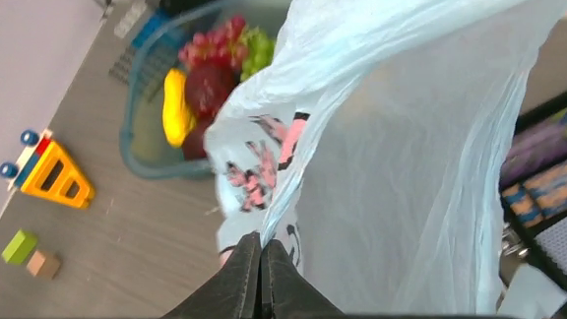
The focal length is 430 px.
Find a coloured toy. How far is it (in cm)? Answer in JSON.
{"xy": [18, 250], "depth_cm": 67.9}
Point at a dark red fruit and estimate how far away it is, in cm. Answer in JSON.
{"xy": [212, 78], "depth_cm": 56.0}
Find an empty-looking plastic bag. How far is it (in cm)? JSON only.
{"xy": [371, 38], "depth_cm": 15.5}
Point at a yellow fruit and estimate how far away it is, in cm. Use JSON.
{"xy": [177, 116], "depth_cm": 59.4}
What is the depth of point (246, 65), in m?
0.570
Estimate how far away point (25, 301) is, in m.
0.663
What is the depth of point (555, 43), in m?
0.454
